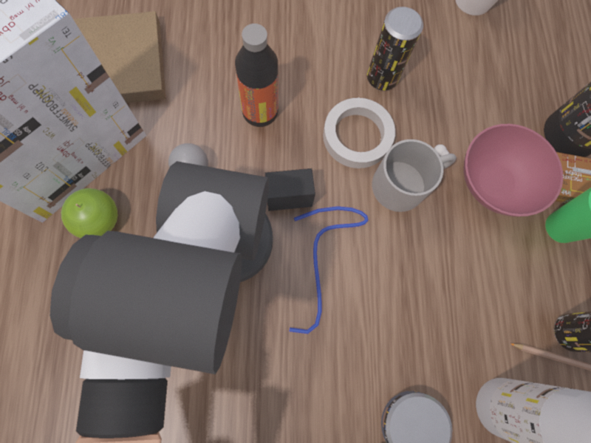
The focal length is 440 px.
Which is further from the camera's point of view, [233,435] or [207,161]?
[207,161]

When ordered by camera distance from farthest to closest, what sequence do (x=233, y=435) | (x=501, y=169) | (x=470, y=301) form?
1. (x=501, y=169)
2. (x=470, y=301)
3. (x=233, y=435)

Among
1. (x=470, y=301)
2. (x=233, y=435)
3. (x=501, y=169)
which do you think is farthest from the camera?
(x=501, y=169)

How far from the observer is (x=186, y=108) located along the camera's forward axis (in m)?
0.70

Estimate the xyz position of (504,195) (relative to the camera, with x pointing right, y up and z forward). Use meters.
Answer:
(0.320, 0.040, 0.677)

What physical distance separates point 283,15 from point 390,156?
1.041 ft

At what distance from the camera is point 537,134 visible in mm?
649

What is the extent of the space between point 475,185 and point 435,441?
1.204 ft

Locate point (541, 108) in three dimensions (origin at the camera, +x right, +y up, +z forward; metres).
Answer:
(0.403, 0.186, 0.725)

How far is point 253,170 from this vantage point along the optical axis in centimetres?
67.6

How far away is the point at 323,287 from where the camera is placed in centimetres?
63.3

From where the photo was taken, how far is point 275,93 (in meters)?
0.63

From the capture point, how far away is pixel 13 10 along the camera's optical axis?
42.6 cm

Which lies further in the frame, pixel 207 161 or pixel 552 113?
pixel 552 113

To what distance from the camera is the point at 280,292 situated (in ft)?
2.06

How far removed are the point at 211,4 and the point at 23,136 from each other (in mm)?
410

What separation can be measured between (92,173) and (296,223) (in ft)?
1.01

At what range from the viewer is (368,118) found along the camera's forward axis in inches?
27.83

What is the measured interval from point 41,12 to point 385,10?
21.56 inches

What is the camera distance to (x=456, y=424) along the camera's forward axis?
0.59 metres

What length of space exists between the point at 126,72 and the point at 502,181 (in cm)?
60.4

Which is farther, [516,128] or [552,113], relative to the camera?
[552,113]

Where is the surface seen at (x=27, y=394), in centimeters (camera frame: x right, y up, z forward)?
(-35.2, -22.8, 58.0)
